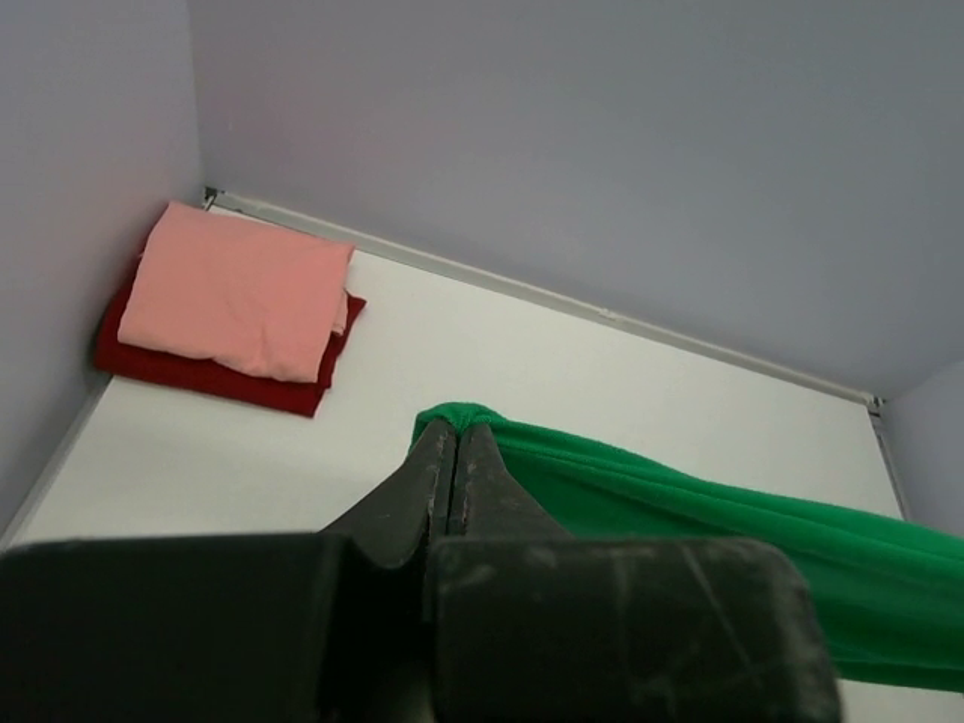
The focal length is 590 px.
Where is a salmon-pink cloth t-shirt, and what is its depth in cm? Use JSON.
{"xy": [235, 292], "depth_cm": 66.0}
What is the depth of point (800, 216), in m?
0.758
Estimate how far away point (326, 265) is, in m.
0.728
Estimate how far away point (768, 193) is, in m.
0.736
